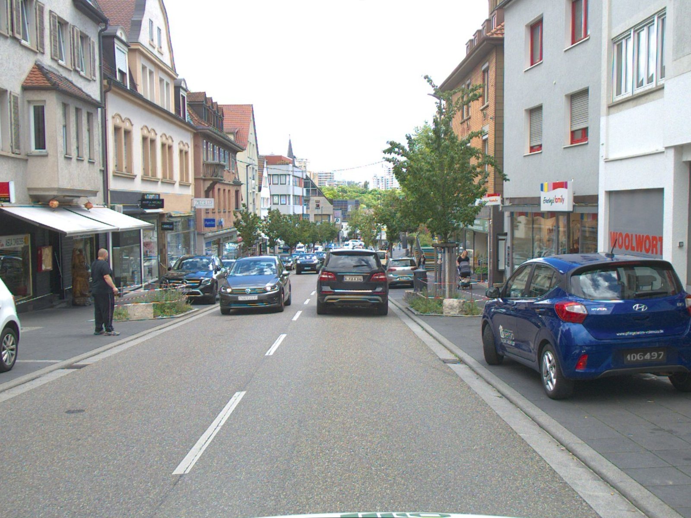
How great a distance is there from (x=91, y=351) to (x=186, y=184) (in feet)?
97.5

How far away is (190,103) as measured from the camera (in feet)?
161

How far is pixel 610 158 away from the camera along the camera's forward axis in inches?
682

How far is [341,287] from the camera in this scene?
57.8 ft

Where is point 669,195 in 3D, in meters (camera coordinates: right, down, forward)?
(6.40, -1.19, 13.66)

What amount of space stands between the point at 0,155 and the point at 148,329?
672 centimetres

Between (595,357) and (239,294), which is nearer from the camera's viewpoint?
(595,357)

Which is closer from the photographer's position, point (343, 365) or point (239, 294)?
point (343, 365)

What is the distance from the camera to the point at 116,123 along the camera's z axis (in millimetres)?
28211

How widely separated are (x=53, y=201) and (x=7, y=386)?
1324 centimetres

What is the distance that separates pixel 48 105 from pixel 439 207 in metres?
11.4

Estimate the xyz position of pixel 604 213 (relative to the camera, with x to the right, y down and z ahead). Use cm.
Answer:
(670, -113, 1790)

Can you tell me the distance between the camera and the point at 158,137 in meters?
34.8

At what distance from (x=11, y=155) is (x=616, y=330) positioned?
17.0 m

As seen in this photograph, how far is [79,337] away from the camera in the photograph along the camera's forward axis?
13.9m

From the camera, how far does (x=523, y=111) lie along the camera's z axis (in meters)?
24.6

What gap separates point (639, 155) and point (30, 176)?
16177 mm

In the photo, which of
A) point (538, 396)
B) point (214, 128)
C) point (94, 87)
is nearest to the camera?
point (538, 396)

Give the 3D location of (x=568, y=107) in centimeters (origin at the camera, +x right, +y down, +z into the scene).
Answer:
(688, -445, 2129)

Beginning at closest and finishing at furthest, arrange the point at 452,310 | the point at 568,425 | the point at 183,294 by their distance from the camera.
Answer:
the point at 568,425 → the point at 452,310 → the point at 183,294

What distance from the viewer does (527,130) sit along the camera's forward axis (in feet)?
80.5

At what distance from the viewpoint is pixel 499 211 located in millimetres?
30153

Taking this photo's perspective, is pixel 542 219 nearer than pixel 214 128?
Yes
